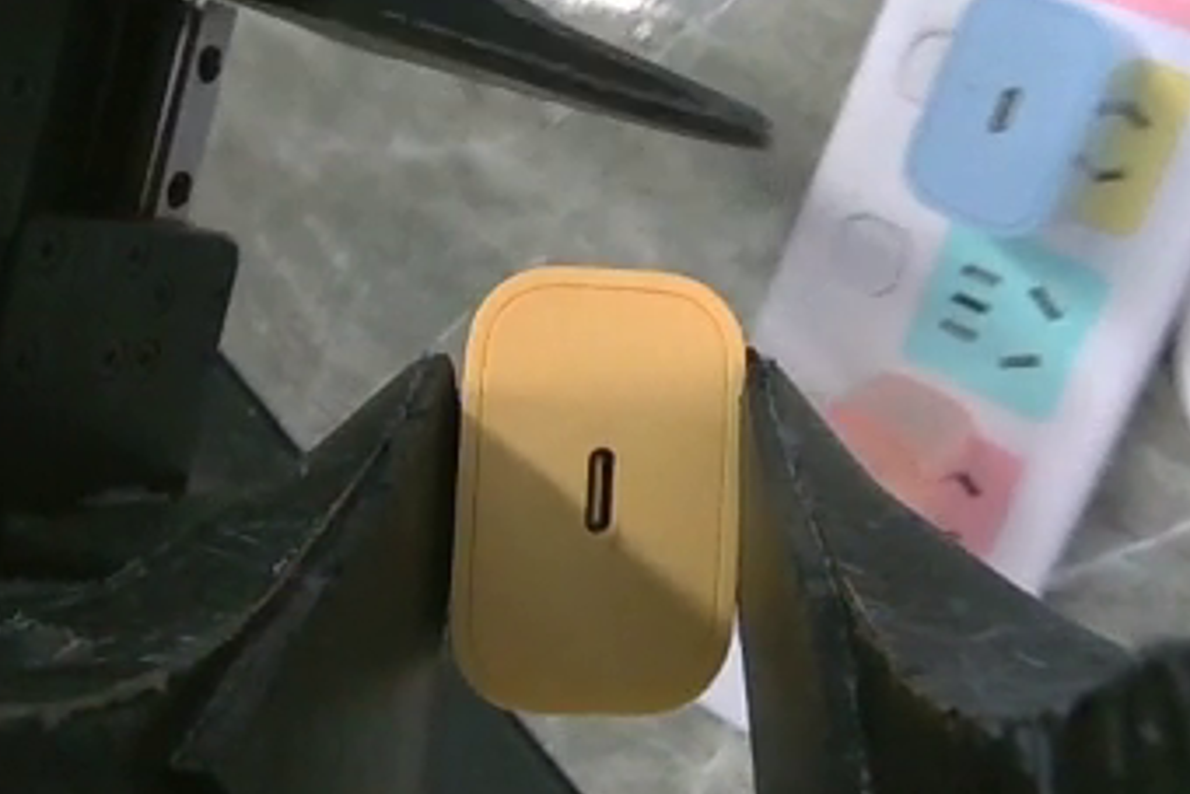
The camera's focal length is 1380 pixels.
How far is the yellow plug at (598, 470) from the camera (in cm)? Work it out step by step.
Actual size ≈ 4.2 cm
Edges: (590, 710), (605, 269)
Size in the image = √((605 − 590)² + (710 − 269)²) = 441 px
Depth = focal length × actual size ÷ size in the image = 1380 × 4.2 ÷ 441 = 13.1 cm
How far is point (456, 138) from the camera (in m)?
0.38
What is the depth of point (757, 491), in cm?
12.1
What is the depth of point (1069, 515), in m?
0.28
